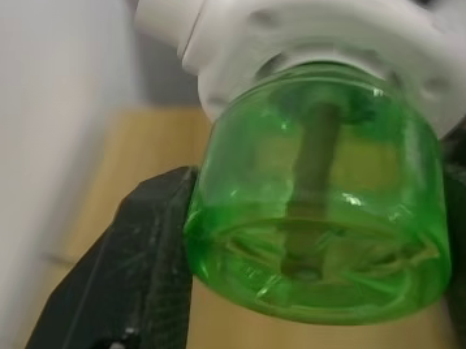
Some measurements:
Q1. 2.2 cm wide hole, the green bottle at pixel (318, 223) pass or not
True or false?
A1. False.

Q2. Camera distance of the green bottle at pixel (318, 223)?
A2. 7.1 cm.

